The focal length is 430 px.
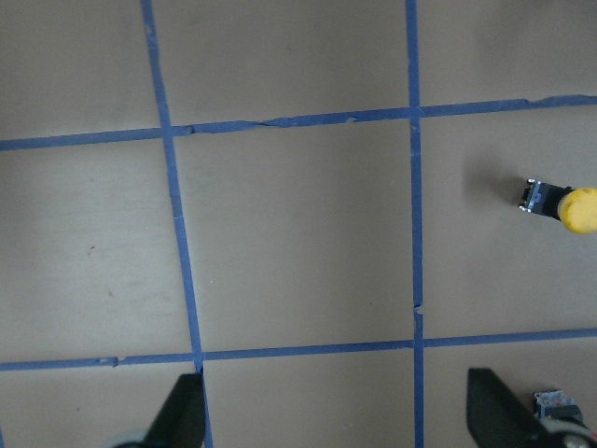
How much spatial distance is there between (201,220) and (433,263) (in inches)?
9.51

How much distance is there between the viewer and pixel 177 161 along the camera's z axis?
42.5 cm

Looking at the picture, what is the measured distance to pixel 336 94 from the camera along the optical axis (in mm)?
410

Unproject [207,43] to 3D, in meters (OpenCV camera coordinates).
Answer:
(-0.090, -0.166, 0.401)

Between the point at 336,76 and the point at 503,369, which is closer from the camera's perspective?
the point at 336,76

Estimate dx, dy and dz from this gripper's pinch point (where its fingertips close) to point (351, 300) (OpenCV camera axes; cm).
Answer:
(3.9, 2.3, 29.6)

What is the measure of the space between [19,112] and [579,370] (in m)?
0.640

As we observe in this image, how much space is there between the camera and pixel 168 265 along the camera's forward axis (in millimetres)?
449

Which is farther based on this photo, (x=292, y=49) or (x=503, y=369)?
(x=503, y=369)

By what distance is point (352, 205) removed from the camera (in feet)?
1.422

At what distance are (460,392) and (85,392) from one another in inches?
16.50

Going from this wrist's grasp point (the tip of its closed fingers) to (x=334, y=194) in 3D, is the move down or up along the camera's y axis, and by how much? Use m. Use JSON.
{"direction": "up", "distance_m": 0.087}

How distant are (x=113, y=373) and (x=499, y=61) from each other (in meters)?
0.512

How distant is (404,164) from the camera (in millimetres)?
424

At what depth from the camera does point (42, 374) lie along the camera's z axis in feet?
1.566

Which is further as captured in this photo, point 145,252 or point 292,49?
point 145,252

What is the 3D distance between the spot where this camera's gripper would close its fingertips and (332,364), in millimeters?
328

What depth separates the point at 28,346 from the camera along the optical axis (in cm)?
47.0

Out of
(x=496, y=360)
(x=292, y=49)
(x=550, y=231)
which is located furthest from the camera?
(x=496, y=360)

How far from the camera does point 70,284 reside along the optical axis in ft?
1.488

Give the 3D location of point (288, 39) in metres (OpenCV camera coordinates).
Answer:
(-0.014, -0.168, 0.400)

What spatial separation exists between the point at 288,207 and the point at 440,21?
0.224 m

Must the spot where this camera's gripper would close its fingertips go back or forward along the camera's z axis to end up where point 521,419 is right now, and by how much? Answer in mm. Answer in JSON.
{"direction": "back", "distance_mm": 47}

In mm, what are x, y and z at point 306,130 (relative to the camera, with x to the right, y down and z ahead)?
(2, -88, 418)

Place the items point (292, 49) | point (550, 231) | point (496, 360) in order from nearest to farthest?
point (292, 49)
point (550, 231)
point (496, 360)

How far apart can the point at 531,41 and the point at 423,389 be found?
371 millimetres

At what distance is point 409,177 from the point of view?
42.7 cm
